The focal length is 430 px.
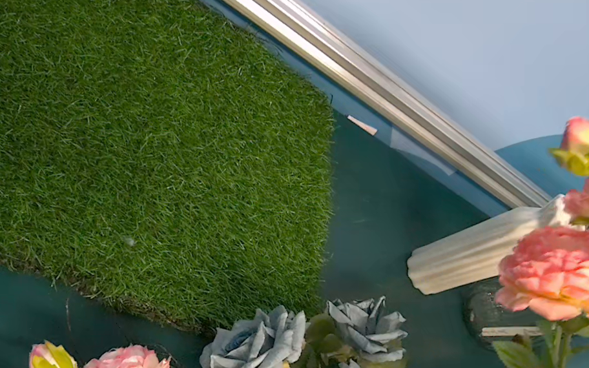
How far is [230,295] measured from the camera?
1.255 ft

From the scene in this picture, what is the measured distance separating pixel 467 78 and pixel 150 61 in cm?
36.6

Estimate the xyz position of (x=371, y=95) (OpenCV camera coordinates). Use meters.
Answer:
(0.083, -0.088, 0.528)

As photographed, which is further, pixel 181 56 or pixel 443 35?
pixel 443 35

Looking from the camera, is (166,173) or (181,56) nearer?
(166,173)

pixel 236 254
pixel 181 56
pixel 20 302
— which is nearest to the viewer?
pixel 20 302

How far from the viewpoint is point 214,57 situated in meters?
0.474

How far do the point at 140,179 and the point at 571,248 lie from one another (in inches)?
12.25

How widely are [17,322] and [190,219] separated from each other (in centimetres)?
16.0

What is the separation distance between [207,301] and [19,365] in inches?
5.97

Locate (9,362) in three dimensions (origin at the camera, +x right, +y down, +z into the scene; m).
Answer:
(-0.200, 0.116, 0.270)

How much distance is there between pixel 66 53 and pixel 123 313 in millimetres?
216

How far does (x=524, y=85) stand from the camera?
1.851ft

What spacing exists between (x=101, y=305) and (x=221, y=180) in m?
0.160

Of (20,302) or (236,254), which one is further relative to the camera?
(236,254)

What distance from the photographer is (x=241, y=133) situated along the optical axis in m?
0.460

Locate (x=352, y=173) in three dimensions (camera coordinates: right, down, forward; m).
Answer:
(0.069, -0.007, 0.560)

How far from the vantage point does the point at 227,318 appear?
1.221 feet

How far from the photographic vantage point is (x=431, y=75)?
56.5 centimetres

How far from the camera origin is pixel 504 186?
2.061ft

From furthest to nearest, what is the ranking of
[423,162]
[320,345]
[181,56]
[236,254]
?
1. [423,162]
2. [181,56]
3. [236,254]
4. [320,345]

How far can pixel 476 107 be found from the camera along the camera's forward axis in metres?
0.595

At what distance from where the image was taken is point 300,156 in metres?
0.499
